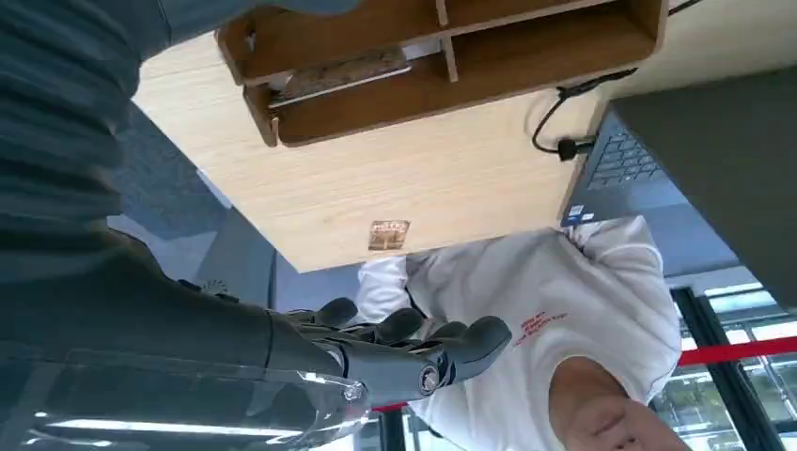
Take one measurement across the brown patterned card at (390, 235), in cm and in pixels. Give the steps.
True size ≈ 5.1 cm
Edges: (370, 235), (405, 235)
Apparent size = 405 − 370 = 35 px
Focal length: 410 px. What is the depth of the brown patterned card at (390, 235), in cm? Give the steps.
Depth = focal length × true size ÷ apparent size = 410 × 5.1 ÷ 35 = 59.7 cm
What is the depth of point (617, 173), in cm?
50.8
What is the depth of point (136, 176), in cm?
146.1
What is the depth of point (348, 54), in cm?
19.0
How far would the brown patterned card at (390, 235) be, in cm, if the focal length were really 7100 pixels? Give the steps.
Depth = focal length × true size ÷ apparent size = 7100 × 5.1 ÷ 35 = 1034.6 cm
